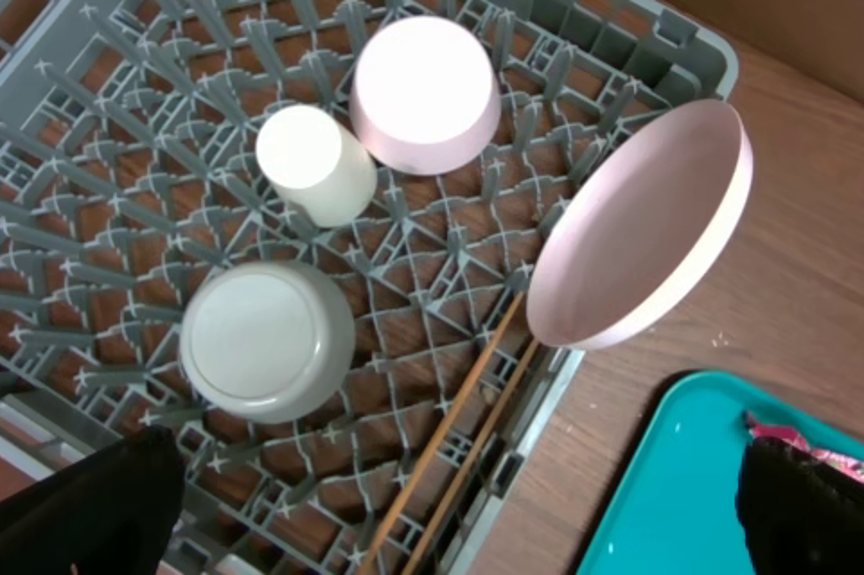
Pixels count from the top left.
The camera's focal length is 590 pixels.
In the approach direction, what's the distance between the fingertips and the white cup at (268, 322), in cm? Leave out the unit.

24.8

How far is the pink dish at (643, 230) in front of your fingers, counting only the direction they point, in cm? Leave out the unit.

28.5

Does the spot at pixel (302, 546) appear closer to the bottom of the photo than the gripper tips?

yes

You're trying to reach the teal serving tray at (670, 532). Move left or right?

right

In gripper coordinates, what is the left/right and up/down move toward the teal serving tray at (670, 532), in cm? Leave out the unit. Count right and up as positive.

16.1, -32.2

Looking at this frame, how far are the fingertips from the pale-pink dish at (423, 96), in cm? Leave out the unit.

35.1

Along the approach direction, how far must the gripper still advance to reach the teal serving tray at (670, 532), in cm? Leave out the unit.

23.9

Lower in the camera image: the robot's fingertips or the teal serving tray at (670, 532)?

the teal serving tray at (670, 532)

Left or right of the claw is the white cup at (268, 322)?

left

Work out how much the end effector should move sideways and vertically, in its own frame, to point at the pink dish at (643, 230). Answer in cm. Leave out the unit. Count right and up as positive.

12.0, -8.5

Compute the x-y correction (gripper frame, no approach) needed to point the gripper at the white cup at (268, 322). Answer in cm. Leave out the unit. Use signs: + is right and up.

-12.6, -13.4

